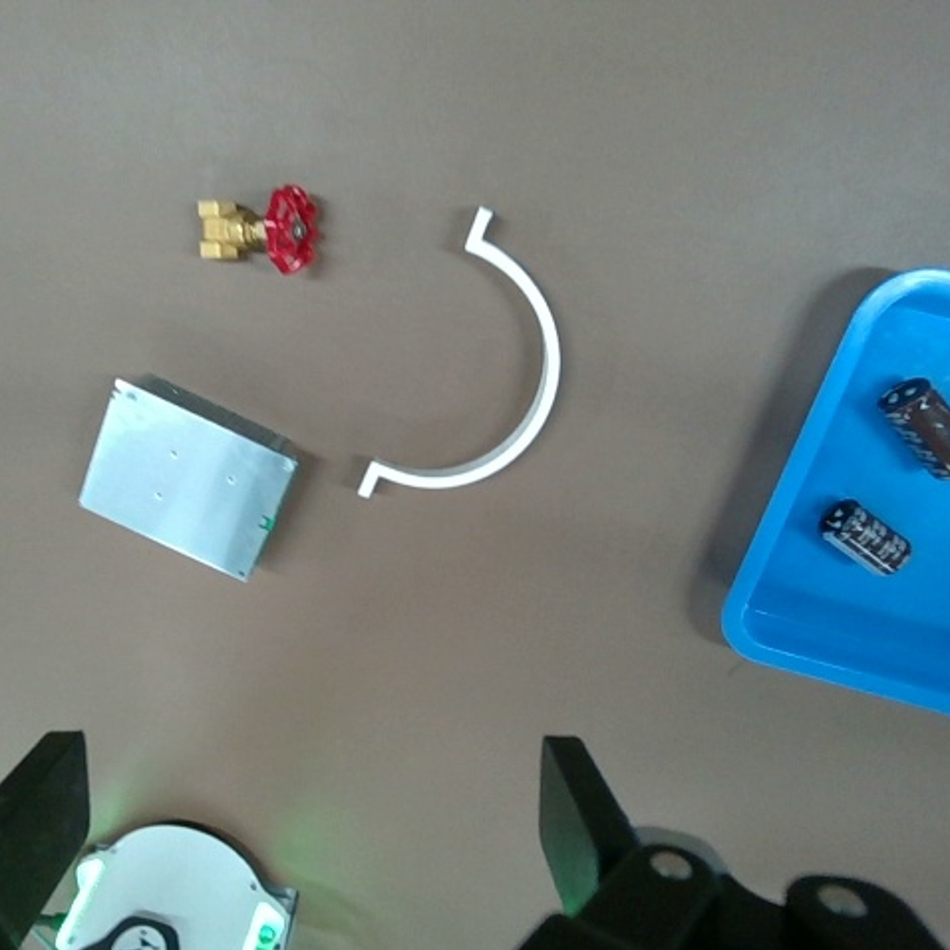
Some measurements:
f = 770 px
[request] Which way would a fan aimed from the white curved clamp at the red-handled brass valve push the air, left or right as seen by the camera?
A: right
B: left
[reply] B
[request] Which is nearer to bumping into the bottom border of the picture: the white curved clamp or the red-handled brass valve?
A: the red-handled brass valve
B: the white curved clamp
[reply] B
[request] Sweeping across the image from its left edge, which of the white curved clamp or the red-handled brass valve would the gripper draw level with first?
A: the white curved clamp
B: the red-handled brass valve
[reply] B
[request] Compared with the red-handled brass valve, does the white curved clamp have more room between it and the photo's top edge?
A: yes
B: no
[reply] A
